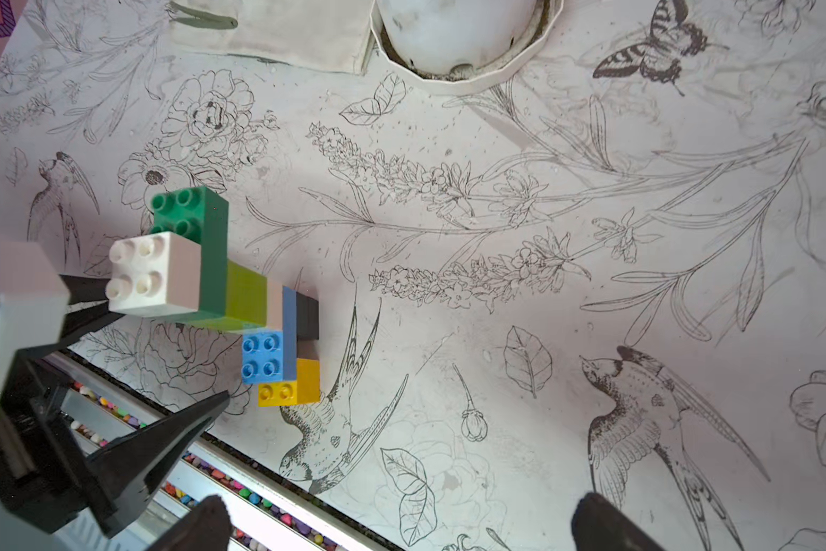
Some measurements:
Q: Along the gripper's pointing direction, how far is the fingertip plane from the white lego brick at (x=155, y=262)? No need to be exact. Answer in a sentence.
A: Moving straight along its axis, the tool tip reaches the level of the white lego brick at (x=155, y=262) after 4 inches.
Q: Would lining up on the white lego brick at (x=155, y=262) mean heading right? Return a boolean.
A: False
